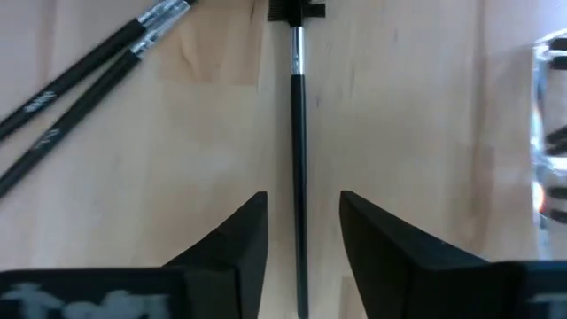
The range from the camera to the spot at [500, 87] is 13.1 centimetres.
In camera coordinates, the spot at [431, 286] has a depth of 5.4 centimetres.
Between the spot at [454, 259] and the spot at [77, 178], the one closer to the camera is the spot at [454, 259].
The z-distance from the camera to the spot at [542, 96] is 13.2 centimetres.
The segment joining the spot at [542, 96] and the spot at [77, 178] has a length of 21.1 centimetres.
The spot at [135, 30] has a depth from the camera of 12.0 centimetres.
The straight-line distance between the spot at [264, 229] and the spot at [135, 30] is 10.0 centimetres.
